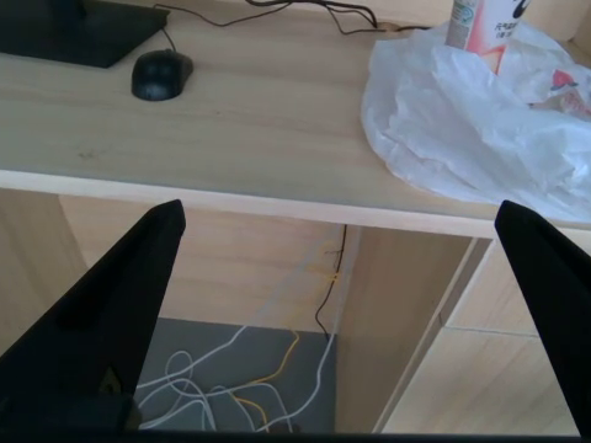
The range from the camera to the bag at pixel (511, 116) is 250 millimetres.
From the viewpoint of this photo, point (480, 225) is 310 millimetres away.
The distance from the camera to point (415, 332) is 474 millimetres.
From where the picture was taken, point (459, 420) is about 553 millimetres away.
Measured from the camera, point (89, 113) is 389 millimetres away.
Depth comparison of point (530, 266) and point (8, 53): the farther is point (8, 53).
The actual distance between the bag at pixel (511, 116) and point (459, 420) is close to 471 millimetres.
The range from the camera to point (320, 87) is 458 millimetres.
